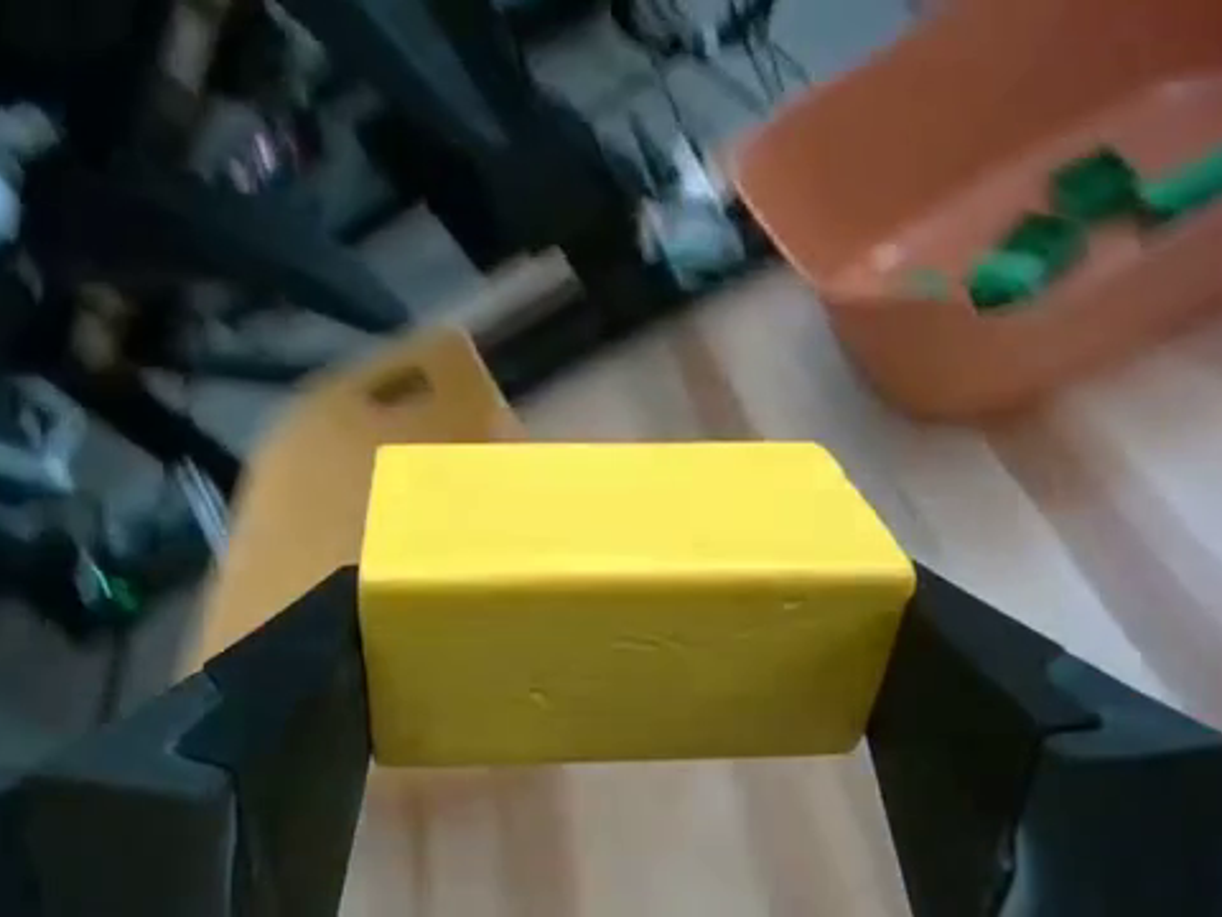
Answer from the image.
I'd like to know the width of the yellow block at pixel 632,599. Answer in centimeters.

That'd be about 3.9 centimeters.

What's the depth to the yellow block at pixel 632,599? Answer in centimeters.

The camera is 8.9 centimeters from the yellow block at pixel 632,599.

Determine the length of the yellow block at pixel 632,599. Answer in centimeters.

It measures roughly 5.9 centimeters.

